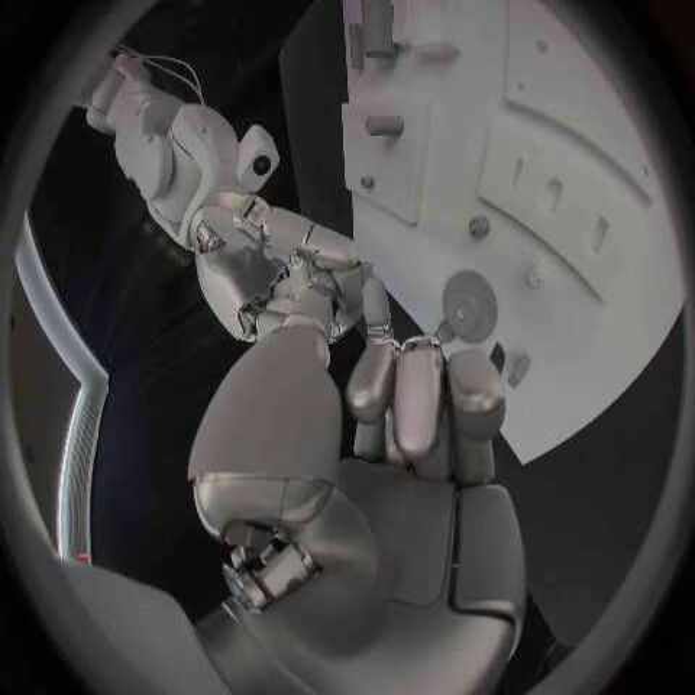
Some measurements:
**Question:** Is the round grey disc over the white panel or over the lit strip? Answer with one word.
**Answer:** Panel

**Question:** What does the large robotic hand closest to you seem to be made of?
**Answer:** Smooth grey metal or plastic

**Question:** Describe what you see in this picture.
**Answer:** A grey robotic hand fills the foreground, with another robotic hand and a white arm behind it, beside a pale panel with slots, pegs and a round grey disc against a dark background.

**Question:** Estimate depth: the spot at x=316, y=188. Report lengths in cm.
**Answer:** Around 41.1 cm.

